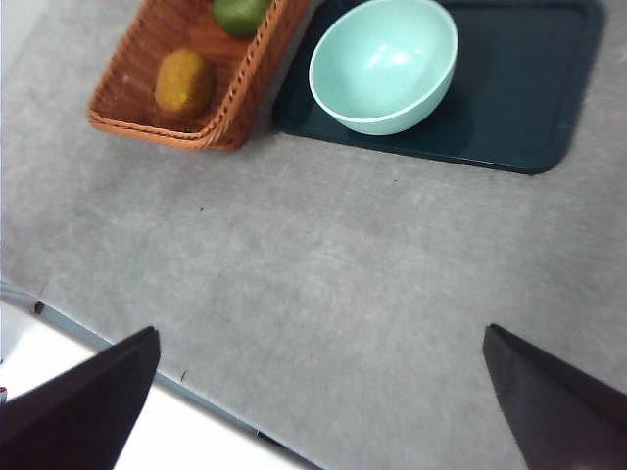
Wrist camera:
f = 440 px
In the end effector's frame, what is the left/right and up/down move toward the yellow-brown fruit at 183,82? Translate 13.5 centimetres to the left and 5.3 centimetres up.
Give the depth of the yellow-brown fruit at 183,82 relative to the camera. I'd say 43.4 centimetres.
